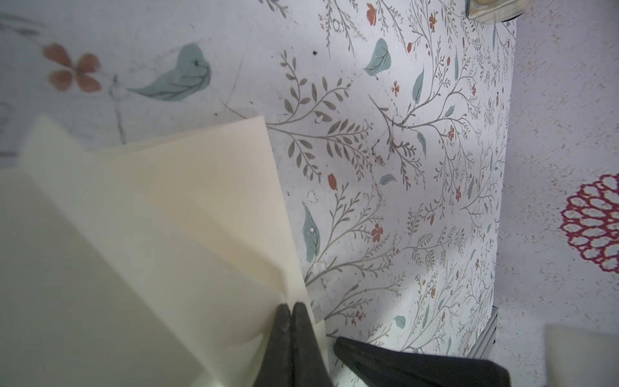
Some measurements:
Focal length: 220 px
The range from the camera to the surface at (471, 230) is 12 inches.
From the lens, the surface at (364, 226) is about 6 inches away.
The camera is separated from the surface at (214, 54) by 3 inches.
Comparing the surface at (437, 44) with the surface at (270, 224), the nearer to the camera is the surface at (270, 224).
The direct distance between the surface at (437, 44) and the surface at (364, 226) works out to 7 inches.
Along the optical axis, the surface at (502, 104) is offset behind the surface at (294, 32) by 11 inches.
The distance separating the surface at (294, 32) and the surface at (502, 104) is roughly 18 inches.
